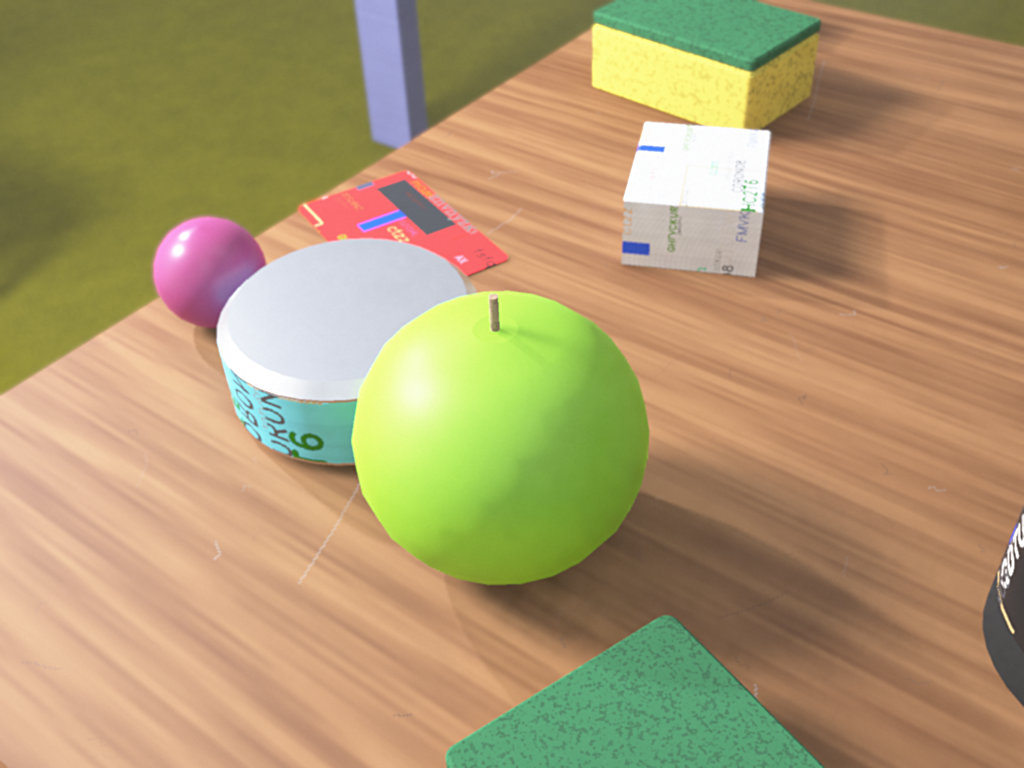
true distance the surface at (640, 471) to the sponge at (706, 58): 0.268 m
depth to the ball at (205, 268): 0.371 m
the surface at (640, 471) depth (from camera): 0.281 m
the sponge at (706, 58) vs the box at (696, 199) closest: The box
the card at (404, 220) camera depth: 0.449 m
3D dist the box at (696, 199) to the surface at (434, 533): 0.190 m
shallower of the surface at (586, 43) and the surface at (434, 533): The surface at (434, 533)
